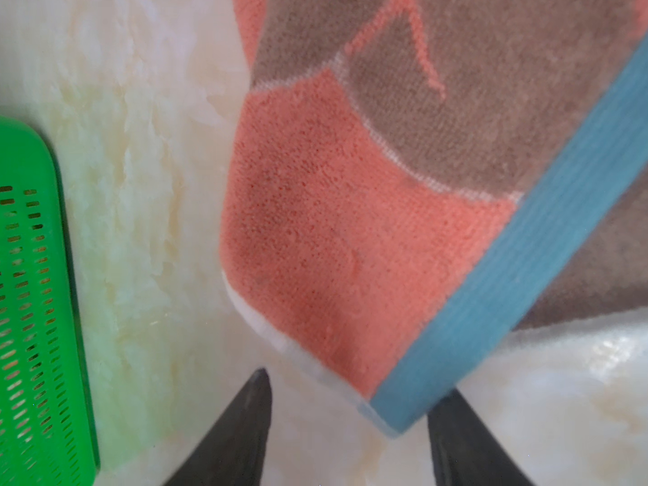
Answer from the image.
fingers to the green basket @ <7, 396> forward along the approach axis: 67 millimetres.
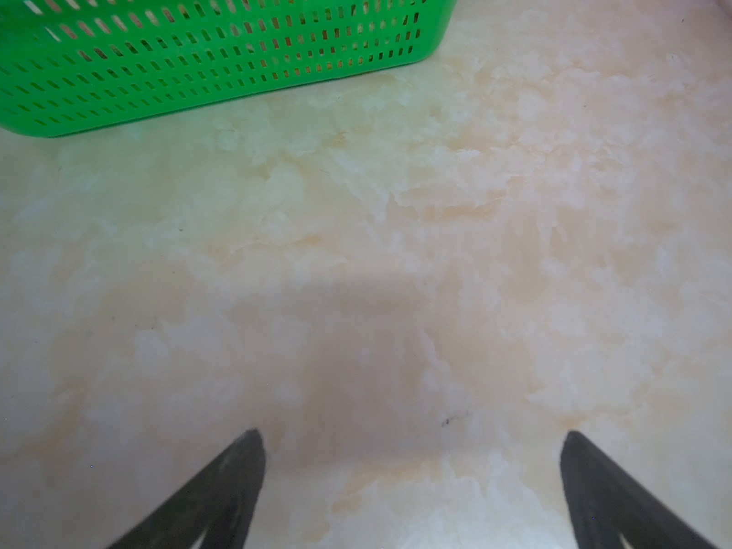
fingers to the green basket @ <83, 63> forward along the approach axis: 125 millimetres.
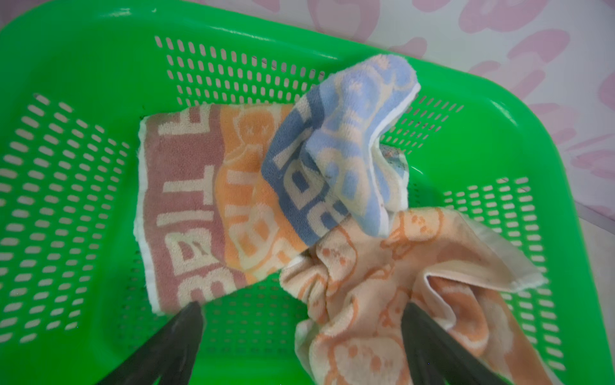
fingers to the fleecy striped towel @ <255, 177> forward along the approach axis: 97 millimetres.
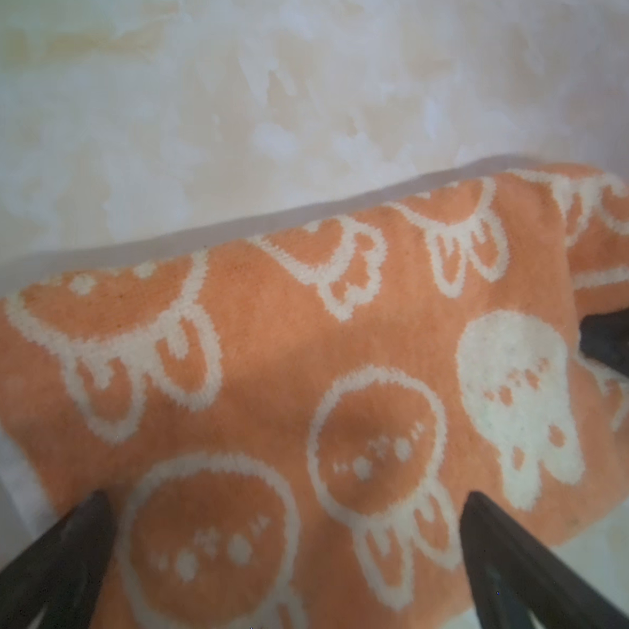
fingers to the towel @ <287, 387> forward along the approach axis: 25 millimetres.
